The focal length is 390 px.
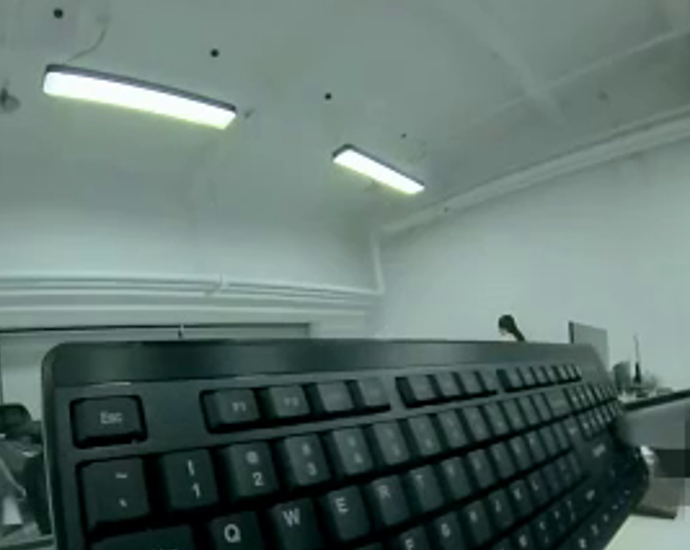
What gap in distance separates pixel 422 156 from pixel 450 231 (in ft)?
2.814

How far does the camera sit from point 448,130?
4097mm

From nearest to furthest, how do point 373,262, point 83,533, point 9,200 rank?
point 83,533
point 9,200
point 373,262

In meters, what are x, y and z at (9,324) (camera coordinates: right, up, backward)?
(-2.553, -0.242, -2.275)

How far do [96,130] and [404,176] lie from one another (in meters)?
2.606

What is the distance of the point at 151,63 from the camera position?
2.460 meters

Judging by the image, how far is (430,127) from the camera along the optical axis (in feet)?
13.151

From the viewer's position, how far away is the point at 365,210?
16.748 feet

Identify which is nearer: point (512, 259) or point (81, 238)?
point (81, 238)

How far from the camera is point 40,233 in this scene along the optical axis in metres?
2.439

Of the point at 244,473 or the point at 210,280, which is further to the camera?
the point at 210,280

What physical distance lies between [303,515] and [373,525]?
25mm

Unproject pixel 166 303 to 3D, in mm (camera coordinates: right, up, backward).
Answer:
(-1497, -197, -3112)

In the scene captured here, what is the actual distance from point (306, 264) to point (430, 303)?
58.04 inches

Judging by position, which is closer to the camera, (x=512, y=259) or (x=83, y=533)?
(x=83, y=533)

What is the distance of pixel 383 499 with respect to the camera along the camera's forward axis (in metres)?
0.113

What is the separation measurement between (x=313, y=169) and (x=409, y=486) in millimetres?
4205

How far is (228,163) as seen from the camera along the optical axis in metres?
3.644

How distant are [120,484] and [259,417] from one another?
4.6cm

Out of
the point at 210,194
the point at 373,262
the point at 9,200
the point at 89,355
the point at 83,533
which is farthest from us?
the point at 373,262

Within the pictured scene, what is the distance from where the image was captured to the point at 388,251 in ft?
16.667

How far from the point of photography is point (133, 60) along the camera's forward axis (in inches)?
93.52

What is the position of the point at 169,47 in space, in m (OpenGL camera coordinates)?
(-1.044, 1.604, -2.411)
